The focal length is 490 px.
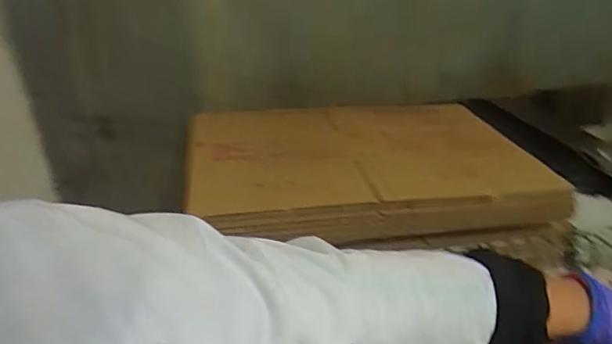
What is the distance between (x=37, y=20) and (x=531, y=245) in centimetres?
92.8

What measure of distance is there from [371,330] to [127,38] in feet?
2.62

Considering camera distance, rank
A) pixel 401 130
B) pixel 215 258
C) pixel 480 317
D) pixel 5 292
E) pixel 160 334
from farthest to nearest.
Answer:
pixel 401 130 > pixel 480 317 > pixel 215 258 > pixel 160 334 > pixel 5 292

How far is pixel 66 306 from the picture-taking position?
0.18 m

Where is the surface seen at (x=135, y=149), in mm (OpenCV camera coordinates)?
(-340, -45, 985)

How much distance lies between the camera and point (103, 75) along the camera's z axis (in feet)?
3.15

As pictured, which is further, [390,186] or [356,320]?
[390,186]

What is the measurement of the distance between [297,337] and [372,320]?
0.189 ft

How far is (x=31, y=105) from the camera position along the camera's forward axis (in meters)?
0.97

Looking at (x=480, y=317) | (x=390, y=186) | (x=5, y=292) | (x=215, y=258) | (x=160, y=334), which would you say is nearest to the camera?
(x=5, y=292)

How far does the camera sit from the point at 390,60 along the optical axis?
100.8cm

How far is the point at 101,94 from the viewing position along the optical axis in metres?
0.96

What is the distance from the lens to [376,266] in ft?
1.12

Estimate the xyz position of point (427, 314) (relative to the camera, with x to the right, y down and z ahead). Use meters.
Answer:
(0.083, 0.097, 0.335)

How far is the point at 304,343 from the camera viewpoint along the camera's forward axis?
0.915 feet

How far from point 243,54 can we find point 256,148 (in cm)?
34.1

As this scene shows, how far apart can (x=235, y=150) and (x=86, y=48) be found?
41.4cm

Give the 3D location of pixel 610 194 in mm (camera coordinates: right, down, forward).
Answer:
(607, 45, 984)

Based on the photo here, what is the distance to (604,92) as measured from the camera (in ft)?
4.19

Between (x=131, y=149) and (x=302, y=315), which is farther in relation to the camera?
(x=131, y=149)

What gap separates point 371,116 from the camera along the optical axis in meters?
0.88

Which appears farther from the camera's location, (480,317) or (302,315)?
(480,317)

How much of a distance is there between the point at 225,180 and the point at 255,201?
85 millimetres
